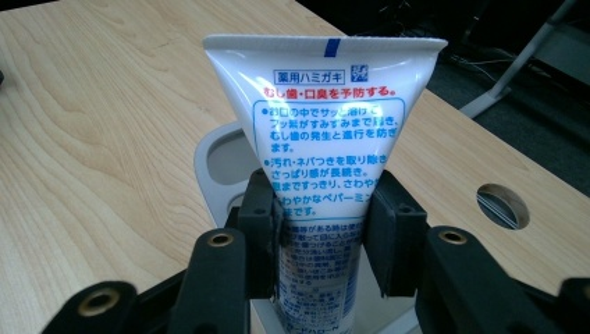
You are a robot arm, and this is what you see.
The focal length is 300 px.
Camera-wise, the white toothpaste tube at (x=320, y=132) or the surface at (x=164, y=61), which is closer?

The white toothpaste tube at (x=320, y=132).

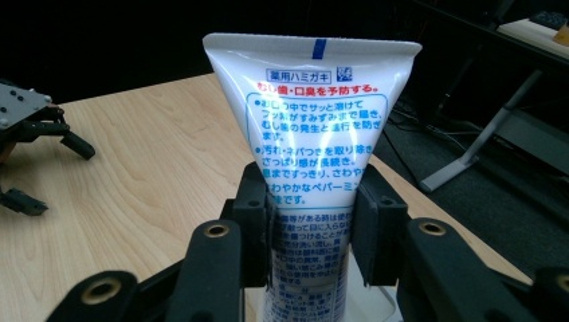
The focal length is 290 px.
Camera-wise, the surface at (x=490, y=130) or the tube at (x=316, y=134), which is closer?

The tube at (x=316, y=134).

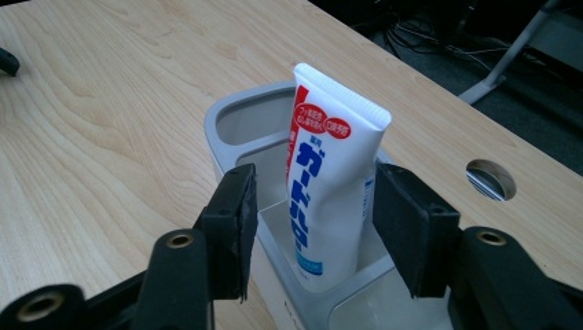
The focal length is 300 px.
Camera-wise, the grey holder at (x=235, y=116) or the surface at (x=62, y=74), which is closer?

The grey holder at (x=235, y=116).

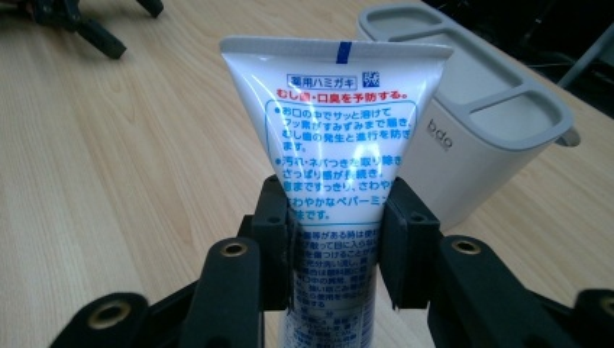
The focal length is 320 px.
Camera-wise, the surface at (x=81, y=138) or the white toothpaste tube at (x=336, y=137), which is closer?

The white toothpaste tube at (x=336, y=137).

